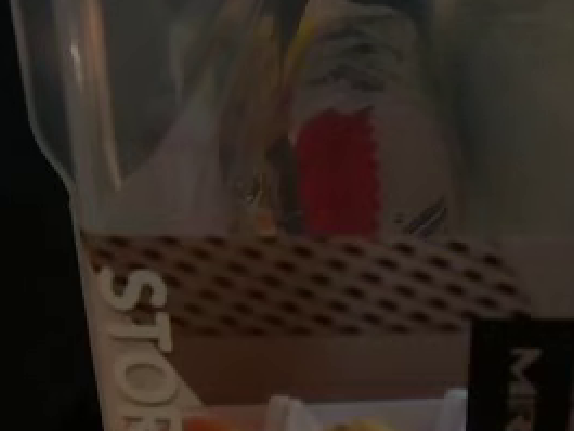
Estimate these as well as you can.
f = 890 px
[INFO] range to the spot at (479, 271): 55 mm
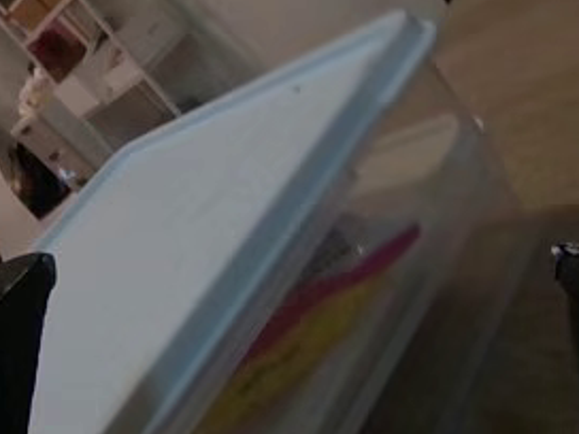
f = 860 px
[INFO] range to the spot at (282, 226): 212 mm
